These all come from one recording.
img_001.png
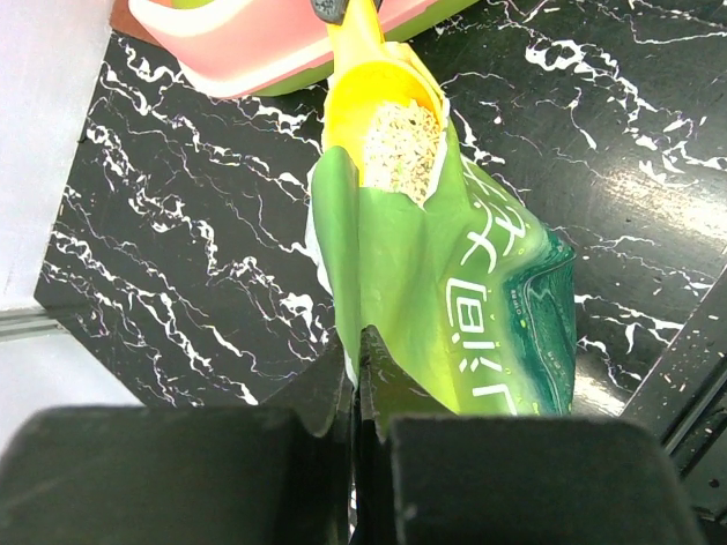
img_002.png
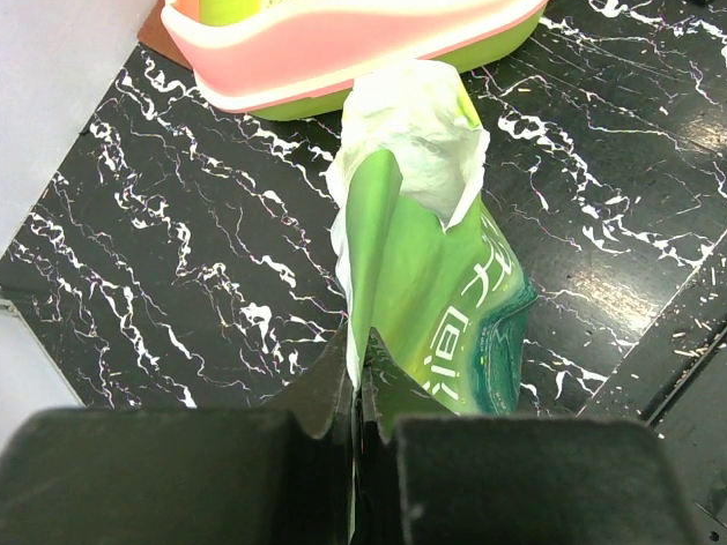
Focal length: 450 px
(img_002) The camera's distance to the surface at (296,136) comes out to 19.6 in.
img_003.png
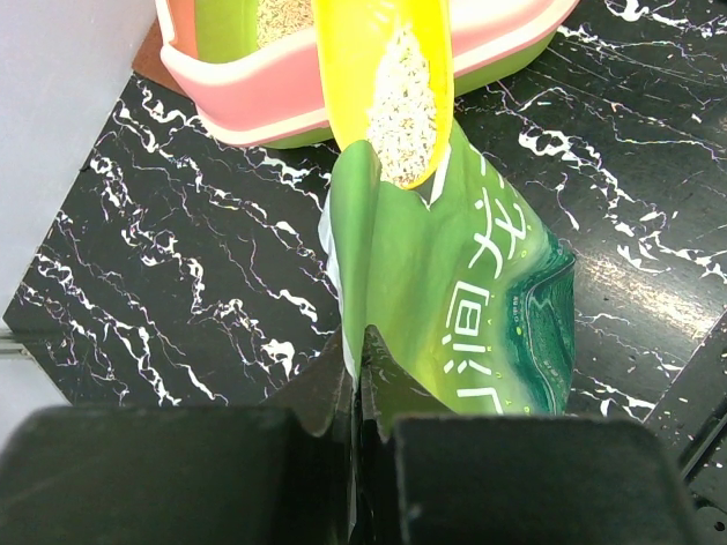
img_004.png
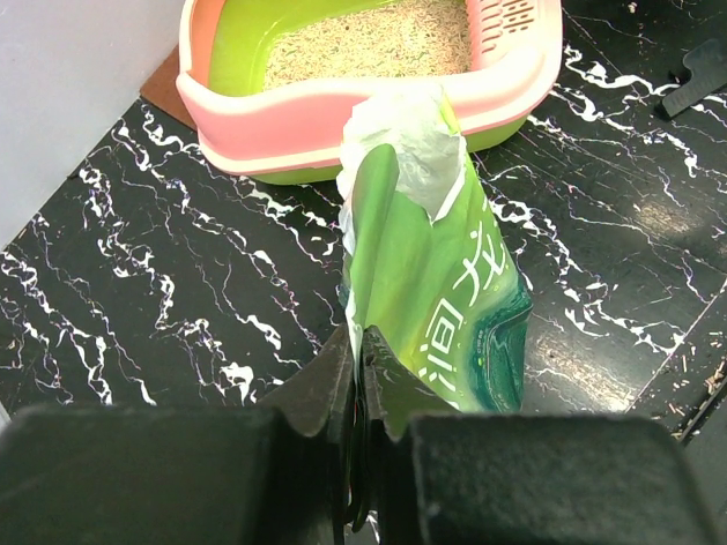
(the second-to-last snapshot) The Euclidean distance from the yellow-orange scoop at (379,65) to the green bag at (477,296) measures 4.5 in.
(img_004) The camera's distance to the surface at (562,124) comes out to 17.6 in.
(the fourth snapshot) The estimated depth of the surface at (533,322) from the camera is 15.7 in.
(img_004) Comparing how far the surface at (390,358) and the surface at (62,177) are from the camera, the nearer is the surface at (390,358).
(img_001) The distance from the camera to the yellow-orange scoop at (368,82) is 7.9 in.
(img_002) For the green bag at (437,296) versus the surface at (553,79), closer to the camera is the green bag at (437,296).
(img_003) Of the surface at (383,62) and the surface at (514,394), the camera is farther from the surface at (514,394).
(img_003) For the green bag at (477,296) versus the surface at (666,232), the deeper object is the surface at (666,232).
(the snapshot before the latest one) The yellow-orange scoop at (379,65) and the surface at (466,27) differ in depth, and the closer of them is the yellow-orange scoop at (379,65).
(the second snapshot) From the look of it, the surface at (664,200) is 14.1 in from the camera.
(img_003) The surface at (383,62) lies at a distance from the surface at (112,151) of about 21.1 in.
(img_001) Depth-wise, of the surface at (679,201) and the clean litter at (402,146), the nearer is the clean litter at (402,146).
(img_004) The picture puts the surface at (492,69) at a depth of 14.4 in.
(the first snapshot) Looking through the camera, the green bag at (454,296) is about 7.8 in away.
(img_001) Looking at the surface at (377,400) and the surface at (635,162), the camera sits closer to the surface at (377,400).
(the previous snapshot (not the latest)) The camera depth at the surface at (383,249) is 5.8 in.
